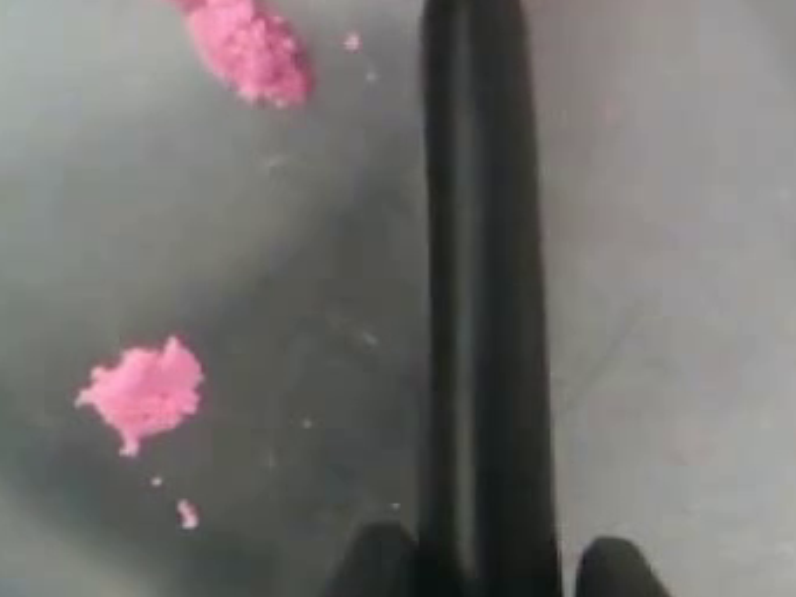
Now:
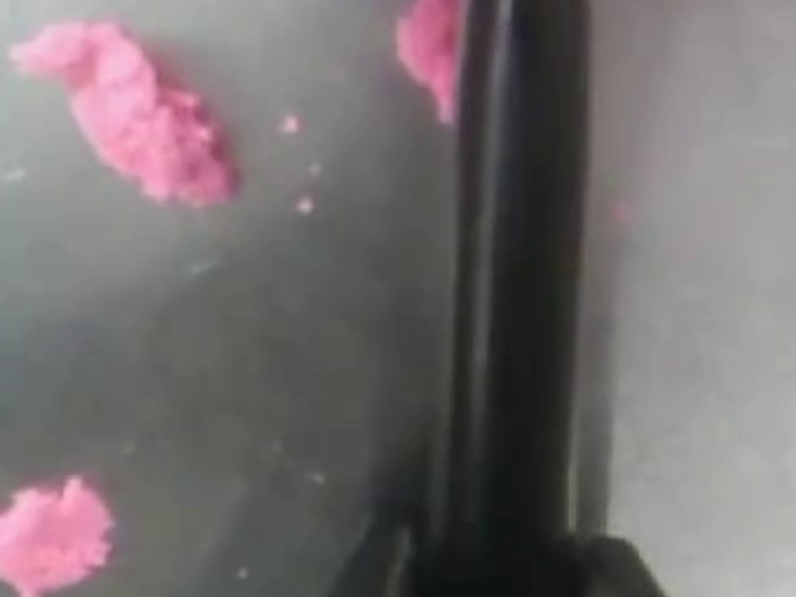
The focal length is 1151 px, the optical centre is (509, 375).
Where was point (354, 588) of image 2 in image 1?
on the gripper
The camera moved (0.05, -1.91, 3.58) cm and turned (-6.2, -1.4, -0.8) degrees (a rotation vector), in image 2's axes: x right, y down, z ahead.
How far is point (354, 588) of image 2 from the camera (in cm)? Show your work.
Same point in image 1: it moves with the camera, so can't triangulate
Depth ≈ 11.3 cm
